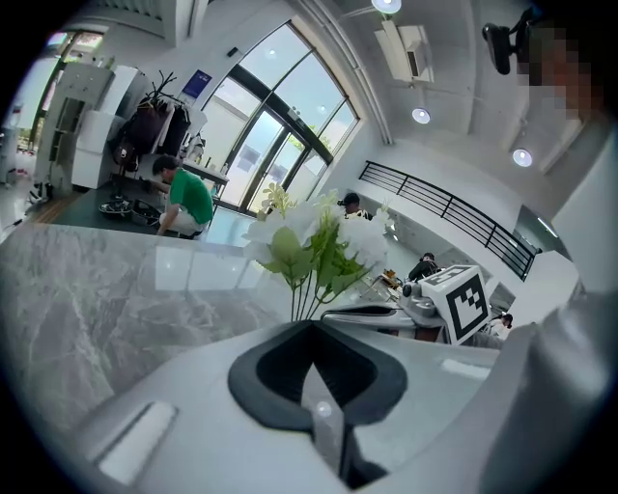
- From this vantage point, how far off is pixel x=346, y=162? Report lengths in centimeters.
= 403.4
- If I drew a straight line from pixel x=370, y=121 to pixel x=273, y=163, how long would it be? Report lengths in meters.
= 3.426
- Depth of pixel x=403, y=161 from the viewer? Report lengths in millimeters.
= 3767
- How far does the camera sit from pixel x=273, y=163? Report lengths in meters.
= 3.119
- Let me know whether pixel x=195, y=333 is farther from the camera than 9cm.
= yes
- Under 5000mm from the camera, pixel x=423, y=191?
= yes
